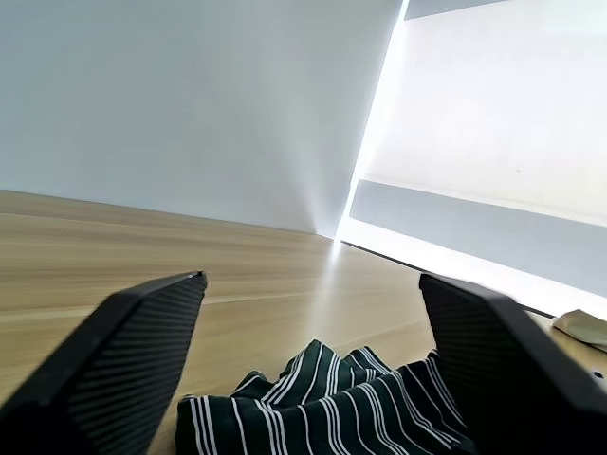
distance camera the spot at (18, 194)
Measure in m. 0.512 m or so.
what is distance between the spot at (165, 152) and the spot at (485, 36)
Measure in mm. About 899 mm apart.
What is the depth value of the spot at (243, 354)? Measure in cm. It's 24.9 cm away.
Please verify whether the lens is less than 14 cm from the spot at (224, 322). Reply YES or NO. NO
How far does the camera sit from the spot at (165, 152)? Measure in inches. Approximately 24.9 in.
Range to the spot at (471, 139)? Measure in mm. 808 mm or so.
